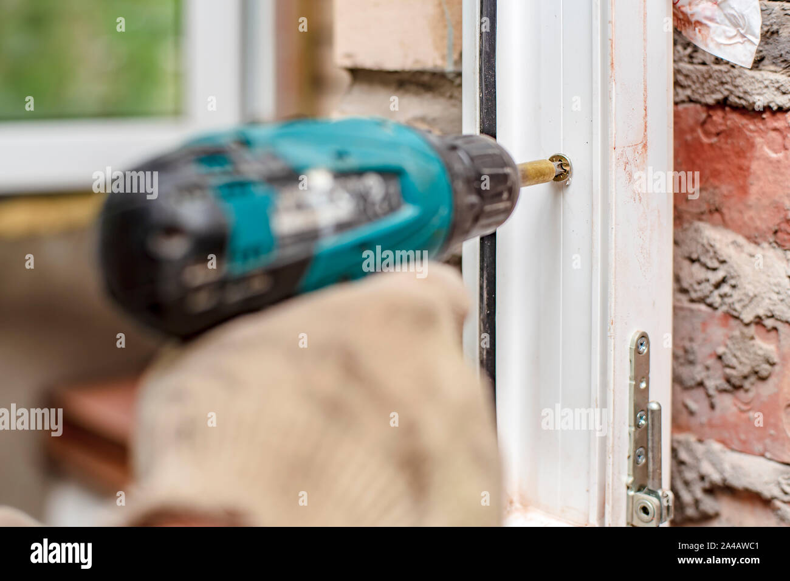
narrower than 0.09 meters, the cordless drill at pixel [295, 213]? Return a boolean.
True
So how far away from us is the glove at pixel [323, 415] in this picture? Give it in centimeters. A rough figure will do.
42 centimeters.
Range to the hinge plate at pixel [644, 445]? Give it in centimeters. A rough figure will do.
62 centimeters.
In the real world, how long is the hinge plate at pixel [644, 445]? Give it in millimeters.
105 millimeters.
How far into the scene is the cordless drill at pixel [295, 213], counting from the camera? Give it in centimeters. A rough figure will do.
44 centimeters.
